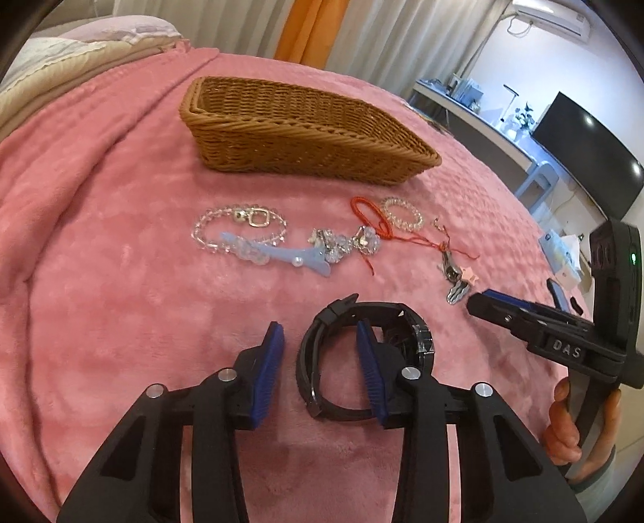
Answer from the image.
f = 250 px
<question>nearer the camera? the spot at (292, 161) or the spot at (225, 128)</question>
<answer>the spot at (225, 128)</answer>
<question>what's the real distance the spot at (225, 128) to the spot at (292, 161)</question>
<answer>76 mm</answer>
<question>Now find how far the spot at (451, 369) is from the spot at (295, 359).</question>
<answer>107 mm</answer>
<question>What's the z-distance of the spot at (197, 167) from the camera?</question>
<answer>190 mm</answer>
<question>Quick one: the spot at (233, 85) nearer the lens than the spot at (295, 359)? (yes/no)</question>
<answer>no</answer>
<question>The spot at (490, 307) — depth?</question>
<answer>154 mm</answer>
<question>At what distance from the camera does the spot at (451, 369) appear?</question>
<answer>142 mm</answer>
